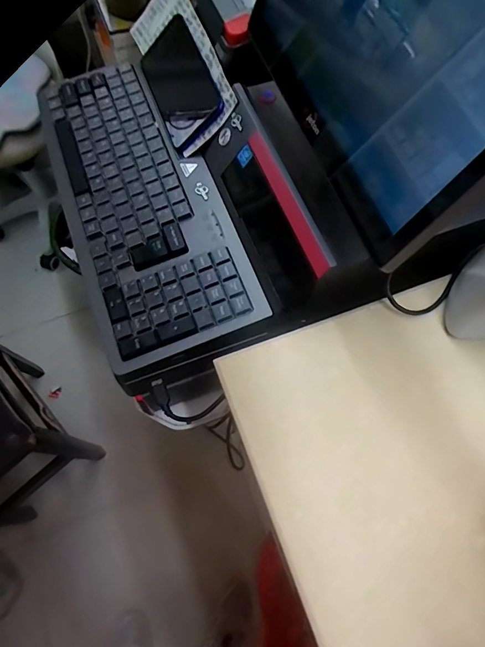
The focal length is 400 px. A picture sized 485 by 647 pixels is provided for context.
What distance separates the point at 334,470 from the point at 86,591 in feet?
3.371

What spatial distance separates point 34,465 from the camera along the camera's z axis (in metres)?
0.905

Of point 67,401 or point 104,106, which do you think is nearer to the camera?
point 104,106

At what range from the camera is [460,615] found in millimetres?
286

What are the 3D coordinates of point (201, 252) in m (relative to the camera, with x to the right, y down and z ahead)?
(-0.041, -0.071, 0.398)

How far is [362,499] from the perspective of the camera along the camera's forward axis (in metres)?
0.318

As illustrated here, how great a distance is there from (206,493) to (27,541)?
478mm

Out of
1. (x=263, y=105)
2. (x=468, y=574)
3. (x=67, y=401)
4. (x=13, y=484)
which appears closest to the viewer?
(x=468, y=574)

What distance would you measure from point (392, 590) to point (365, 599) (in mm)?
21

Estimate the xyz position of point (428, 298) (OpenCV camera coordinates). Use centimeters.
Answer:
(17.7, -2.4, 37.8)

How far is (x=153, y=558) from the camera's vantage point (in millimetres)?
1067

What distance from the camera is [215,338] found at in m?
0.379

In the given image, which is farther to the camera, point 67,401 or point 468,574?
point 67,401

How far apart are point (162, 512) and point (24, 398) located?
0.483 m

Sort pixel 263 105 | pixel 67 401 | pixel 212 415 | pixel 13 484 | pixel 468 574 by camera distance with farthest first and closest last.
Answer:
pixel 67 401 > pixel 13 484 > pixel 212 415 > pixel 263 105 > pixel 468 574

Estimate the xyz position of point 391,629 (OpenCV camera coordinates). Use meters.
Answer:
(0.107, 0.221, 0.287)

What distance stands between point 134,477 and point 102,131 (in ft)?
3.066

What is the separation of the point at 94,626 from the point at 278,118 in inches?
47.93

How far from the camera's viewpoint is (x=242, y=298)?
0.380m

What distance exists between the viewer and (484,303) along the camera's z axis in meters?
0.333

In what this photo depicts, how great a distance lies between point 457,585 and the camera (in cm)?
29.4

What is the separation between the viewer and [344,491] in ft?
1.048

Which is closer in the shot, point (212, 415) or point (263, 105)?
point (263, 105)
